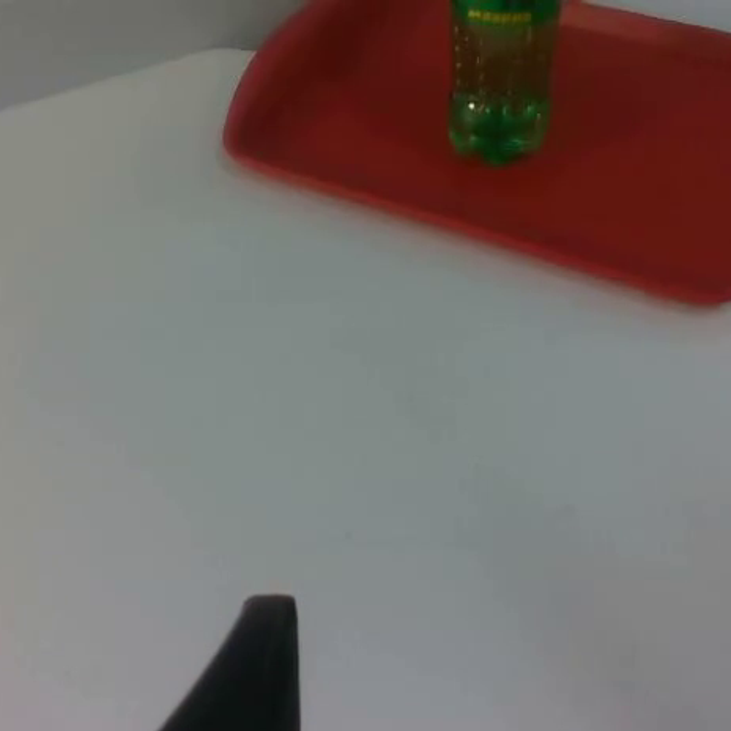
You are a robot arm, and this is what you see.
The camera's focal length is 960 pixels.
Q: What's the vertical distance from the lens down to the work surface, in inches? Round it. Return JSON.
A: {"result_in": 15}
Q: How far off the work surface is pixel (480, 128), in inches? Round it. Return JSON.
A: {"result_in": 1}
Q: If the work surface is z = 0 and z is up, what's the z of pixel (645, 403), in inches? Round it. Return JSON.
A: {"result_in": 0}
